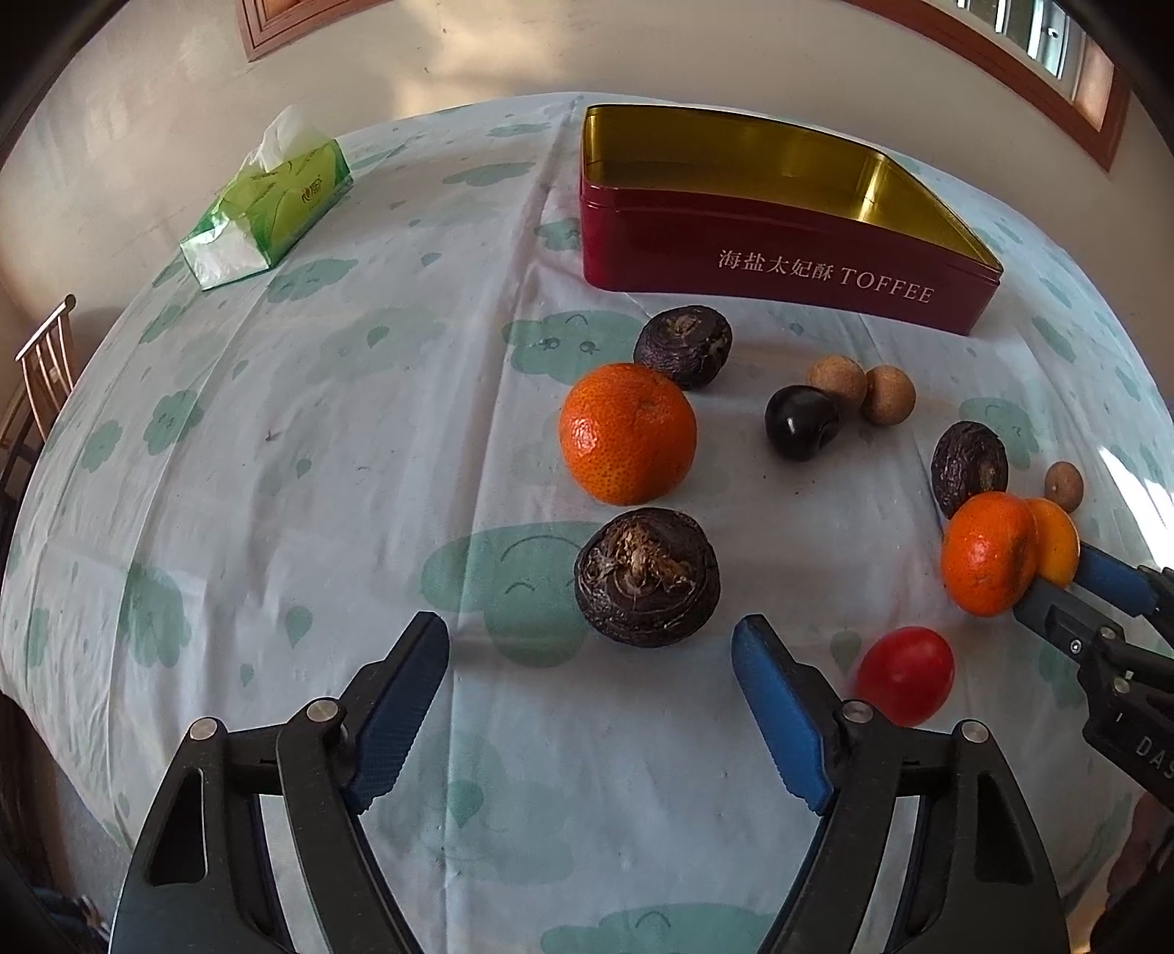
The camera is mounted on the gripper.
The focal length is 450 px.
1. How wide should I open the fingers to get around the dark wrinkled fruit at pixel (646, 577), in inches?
1.5 in
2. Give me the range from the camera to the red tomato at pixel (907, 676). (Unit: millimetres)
88 mm
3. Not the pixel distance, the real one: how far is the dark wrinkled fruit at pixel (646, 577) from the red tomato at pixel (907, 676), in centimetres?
7.5 cm
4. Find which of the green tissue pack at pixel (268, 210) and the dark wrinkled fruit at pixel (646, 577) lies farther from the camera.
The green tissue pack
